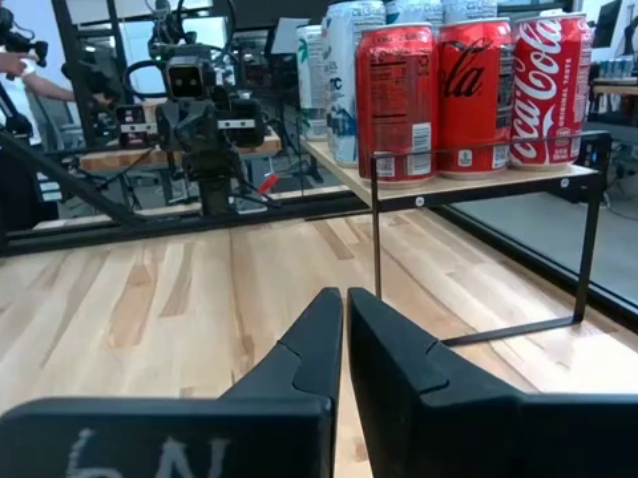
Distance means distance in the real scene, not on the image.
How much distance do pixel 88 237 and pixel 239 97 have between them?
1.253ft

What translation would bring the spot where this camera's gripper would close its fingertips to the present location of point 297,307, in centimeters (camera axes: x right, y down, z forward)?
(-3.3, 5.9, 38.0)

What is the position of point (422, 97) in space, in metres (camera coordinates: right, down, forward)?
(0.082, -0.112, 0.343)

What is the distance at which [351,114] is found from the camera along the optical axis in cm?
43.0

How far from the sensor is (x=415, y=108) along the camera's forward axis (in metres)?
0.343

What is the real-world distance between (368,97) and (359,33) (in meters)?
0.092

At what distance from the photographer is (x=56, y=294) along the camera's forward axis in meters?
0.561

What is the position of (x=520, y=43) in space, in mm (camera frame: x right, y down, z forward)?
(169, -164, 361)

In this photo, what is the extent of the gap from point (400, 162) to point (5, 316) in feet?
1.640

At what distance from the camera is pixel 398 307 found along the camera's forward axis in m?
0.480

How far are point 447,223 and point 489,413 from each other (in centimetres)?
69.8

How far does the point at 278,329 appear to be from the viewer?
44.7 cm

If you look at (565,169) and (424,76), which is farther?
(565,169)

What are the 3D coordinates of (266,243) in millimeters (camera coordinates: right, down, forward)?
(-83, 7, 680)

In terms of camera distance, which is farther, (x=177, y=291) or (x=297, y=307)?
(x=177, y=291)

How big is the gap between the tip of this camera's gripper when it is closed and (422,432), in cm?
5.4

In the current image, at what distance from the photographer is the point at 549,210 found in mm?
2920

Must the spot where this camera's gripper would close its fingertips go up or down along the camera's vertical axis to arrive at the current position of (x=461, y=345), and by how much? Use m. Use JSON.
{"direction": "down", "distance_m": 0.083}

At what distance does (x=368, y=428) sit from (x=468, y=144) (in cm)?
32.6

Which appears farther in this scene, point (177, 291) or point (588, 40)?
point (177, 291)

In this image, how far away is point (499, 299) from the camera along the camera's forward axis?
0.482 metres

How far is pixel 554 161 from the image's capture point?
0.384 meters

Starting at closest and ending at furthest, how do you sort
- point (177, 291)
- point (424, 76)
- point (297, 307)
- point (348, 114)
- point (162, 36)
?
1. point (424, 76)
2. point (348, 114)
3. point (297, 307)
4. point (177, 291)
5. point (162, 36)

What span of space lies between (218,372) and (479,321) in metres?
0.262

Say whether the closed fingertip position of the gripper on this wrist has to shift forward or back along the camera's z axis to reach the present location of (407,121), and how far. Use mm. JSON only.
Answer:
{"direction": "forward", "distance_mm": 236}

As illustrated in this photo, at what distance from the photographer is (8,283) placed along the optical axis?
1.985ft

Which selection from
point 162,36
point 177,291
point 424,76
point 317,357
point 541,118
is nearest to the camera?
point 317,357
